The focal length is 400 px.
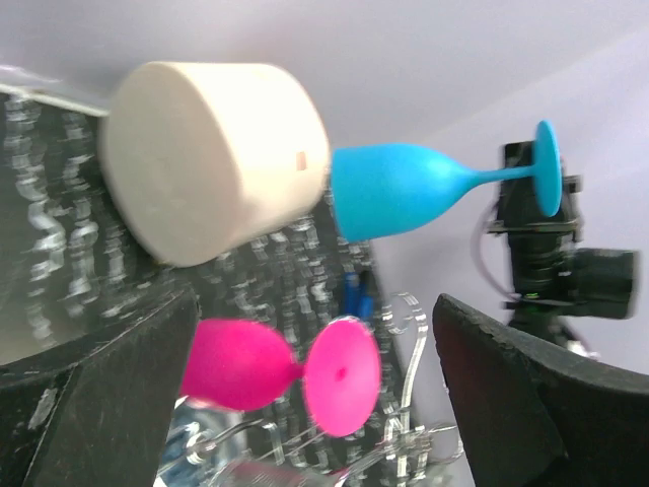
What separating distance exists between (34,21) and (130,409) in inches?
21.00

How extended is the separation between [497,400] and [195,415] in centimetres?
49.1

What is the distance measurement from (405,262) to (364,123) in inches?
14.05

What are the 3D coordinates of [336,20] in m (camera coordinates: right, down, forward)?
(0.027, -0.324, 0.567)

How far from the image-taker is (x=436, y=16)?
60.8 cm

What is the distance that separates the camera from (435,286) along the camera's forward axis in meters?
0.947

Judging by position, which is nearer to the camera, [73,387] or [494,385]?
[73,387]

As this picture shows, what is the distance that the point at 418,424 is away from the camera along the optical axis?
36.33 inches

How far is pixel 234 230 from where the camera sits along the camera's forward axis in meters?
0.429

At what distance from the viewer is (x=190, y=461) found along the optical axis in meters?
0.480

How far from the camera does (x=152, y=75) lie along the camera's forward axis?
419 millimetres

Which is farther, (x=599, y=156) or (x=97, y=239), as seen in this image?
(x=599, y=156)

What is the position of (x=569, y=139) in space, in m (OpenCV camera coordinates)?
(0.507, -0.215, 0.790)

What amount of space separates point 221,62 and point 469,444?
60.4 cm

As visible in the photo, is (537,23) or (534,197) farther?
(537,23)

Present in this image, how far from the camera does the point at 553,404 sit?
7.1cm

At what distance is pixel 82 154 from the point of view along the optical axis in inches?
20.95

